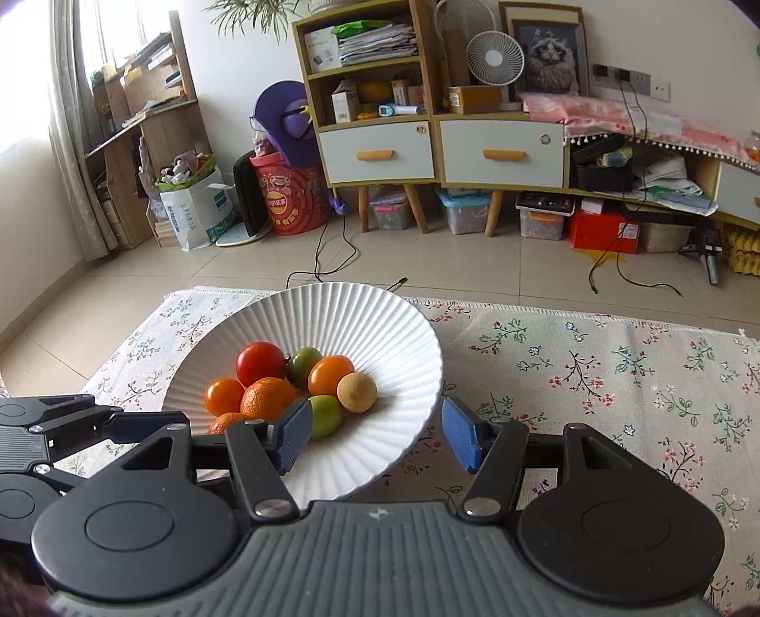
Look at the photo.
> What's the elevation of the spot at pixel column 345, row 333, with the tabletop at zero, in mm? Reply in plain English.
Its height is 22 millimeters.
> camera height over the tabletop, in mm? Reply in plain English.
The camera is at 206 millimeters.
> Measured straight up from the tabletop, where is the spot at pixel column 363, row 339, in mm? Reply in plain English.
Its height is 23 millimeters.
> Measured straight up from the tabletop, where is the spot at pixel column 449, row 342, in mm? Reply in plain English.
Its height is 0 millimeters.
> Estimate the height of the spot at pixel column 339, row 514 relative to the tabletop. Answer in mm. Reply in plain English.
Its height is 148 millimeters.
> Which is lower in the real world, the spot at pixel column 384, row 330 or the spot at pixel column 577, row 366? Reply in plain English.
It's the spot at pixel column 577, row 366.
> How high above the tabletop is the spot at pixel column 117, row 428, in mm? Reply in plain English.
It's 96 millimeters up.
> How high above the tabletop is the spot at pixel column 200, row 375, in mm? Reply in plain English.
It's 32 millimeters up.
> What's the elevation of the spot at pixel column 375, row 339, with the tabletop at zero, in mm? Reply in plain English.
Its height is 25 millimeters.
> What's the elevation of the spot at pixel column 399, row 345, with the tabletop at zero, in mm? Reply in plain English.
It's 31 millimeters up.
